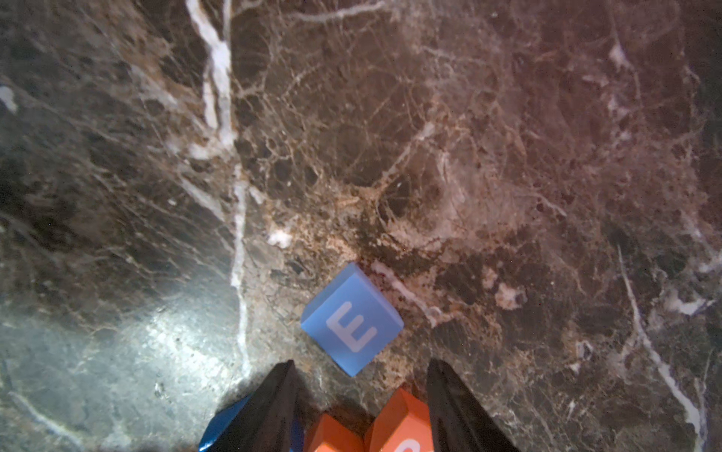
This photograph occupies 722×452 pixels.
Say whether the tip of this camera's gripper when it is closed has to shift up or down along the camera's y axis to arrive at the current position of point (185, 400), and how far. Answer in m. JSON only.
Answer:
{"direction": "down", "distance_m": 0.017}

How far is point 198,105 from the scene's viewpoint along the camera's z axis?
9.4cm

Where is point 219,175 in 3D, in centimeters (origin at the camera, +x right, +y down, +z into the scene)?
(-5.3, -2.1, 9.9)

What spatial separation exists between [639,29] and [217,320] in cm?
21.8

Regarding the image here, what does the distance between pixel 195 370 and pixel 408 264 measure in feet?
0.333

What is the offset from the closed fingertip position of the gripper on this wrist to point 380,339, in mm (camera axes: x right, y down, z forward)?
(9, -11, 6)

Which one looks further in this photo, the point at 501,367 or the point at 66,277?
the point at 501,367

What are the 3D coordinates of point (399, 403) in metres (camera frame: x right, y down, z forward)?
(0.020, 0.073, 0.115)

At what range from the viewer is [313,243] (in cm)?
10.7

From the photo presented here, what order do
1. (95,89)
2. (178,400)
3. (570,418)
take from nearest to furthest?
(95,89), (178,400), (570,418)

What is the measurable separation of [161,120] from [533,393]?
0.677 ft

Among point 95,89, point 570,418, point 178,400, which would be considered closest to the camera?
point 95,89

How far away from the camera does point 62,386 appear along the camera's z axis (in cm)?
10.2

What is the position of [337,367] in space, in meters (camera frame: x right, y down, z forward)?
(-0.009, 0.058, 0.117)

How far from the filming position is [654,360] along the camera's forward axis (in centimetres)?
14.0

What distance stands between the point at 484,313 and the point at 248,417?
106mm

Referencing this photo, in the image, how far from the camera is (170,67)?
0.091 meters

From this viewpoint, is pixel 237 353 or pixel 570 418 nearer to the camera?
pixel 237 353

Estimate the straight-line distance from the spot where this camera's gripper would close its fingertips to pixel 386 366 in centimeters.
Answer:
3.0

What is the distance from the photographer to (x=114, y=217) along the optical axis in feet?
0.315

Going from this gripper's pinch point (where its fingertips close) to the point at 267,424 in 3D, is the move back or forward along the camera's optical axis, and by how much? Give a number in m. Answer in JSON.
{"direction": "back", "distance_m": 0.026}

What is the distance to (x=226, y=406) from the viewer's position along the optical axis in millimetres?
113

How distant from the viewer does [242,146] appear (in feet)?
0.322

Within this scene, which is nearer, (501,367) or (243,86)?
(243,86)

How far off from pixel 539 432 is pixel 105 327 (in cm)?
21.4

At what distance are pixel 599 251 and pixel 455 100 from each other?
10.2cm

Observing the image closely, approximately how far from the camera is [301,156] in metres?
0.101
